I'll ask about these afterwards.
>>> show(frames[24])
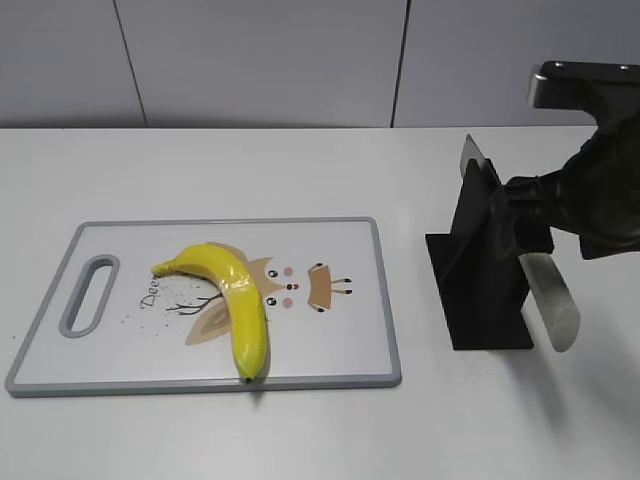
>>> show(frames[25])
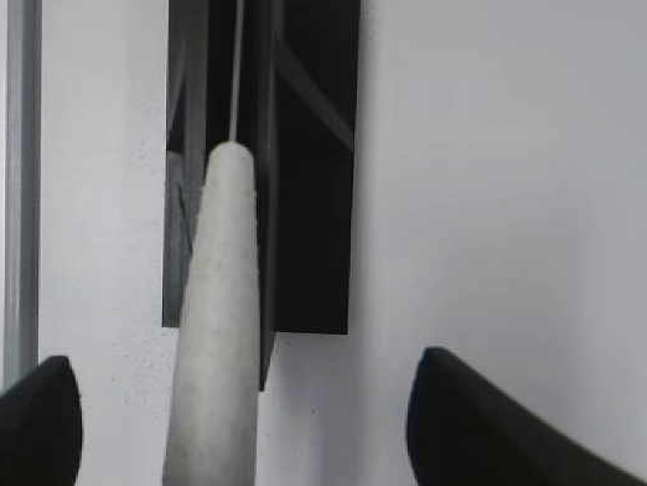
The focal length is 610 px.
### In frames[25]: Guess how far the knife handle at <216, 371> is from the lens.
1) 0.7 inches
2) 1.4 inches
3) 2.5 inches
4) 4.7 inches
4

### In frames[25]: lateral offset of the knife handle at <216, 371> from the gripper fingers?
Left: 0.2 inches

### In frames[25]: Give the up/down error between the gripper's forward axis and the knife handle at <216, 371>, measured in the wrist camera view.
Up: 0.3 inches

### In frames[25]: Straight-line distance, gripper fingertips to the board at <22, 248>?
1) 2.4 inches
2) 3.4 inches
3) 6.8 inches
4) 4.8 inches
3

